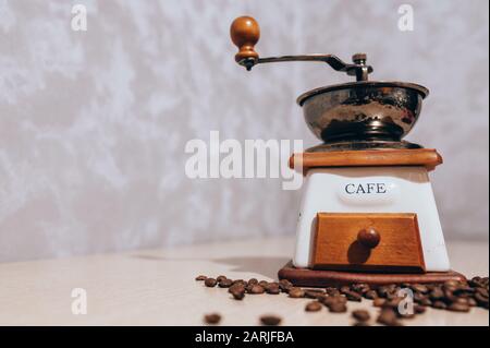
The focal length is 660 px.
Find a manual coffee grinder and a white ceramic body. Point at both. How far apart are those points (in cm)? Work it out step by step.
Manual coffee grinder: at (360, 180), depth ≈ 49.8 cm
White ceramic body: at (375, 201), depth ≈ 49.4 cm
Offset in the image plane ≈ 1.8 cm
Depth offset = 49.8 − 49.4 = 0.4 cm
Distance = √(offset in the image plane² + depth offset²) = √(1.8² + 0.4²) = 1.8 cm
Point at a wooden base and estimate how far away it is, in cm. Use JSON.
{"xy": [360, 276], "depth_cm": 47.7}
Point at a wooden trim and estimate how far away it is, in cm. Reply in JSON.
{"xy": [368, 158], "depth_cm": 49.3}
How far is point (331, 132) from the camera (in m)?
0.521
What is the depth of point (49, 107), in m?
0.634
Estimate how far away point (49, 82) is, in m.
0.633
